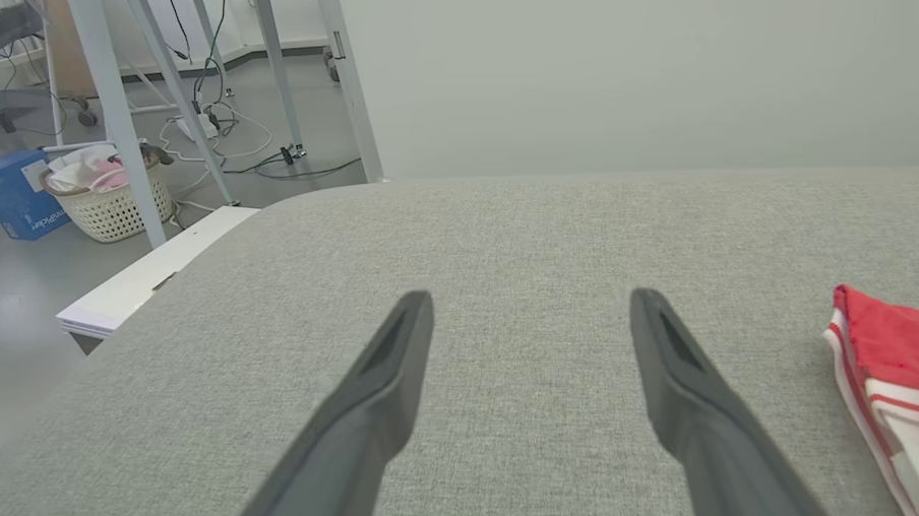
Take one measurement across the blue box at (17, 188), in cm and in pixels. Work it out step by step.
True size ≈ 22.9 cm
Edge pixels: (3, 156), (39, 237)
Apparent size = √((39 - 3)² + (237 - 156)²) = 89 px
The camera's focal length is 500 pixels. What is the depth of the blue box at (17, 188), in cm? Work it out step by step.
Depth = focal length × true size / apparent size = 500 × 22.9 / 89 = 128.7 cm
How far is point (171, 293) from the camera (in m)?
0.38
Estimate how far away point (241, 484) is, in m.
0.22
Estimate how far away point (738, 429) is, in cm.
7.1
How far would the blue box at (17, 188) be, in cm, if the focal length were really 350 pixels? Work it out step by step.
Depth = focal length × true size / apparent size = 350 × 22.9 / 89 = 90.1 cm
